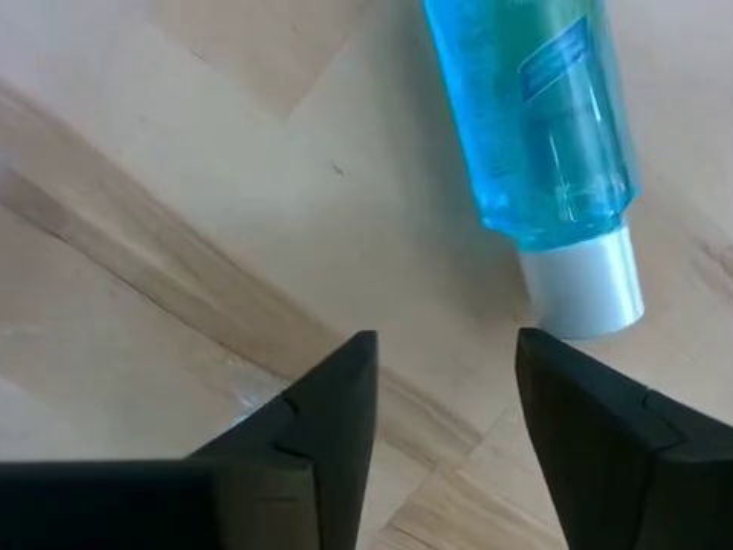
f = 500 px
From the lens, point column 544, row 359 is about 4 inches away.
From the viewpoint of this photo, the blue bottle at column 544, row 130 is 4 inches away.
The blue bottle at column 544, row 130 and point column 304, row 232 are 2 inches apart.
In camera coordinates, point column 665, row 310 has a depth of 5 inches.
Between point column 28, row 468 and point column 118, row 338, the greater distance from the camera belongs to point column 118, row 338.
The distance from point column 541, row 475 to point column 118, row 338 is 4 inches.
